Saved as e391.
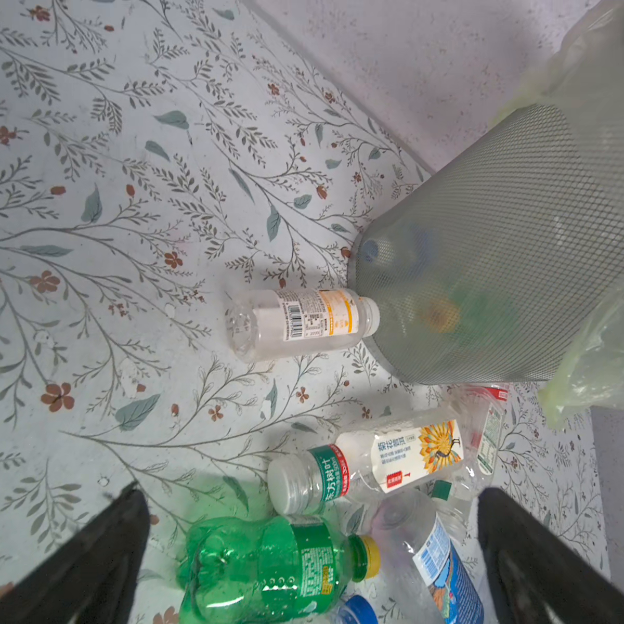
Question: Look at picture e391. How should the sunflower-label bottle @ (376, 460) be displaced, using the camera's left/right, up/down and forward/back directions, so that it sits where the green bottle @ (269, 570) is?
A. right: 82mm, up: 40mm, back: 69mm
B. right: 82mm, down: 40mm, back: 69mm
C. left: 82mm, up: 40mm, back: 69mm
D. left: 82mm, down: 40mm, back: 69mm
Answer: D.

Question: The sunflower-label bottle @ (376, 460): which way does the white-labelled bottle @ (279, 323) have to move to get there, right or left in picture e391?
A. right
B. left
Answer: A.

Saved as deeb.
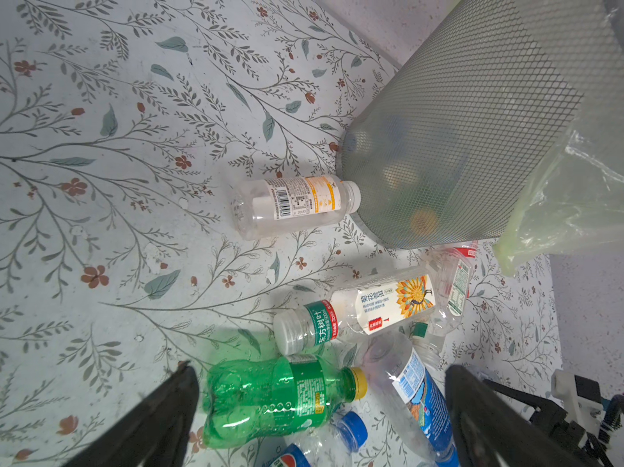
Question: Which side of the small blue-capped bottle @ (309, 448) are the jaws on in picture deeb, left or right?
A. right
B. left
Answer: A.

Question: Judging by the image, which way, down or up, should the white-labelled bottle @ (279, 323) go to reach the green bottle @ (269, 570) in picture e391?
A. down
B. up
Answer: A.

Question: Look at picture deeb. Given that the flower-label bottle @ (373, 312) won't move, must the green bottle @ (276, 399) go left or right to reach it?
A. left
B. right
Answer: B.

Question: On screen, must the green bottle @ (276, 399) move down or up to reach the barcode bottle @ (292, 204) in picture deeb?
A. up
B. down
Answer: A.

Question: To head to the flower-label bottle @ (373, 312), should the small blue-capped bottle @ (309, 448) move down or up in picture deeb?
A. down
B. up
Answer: B.

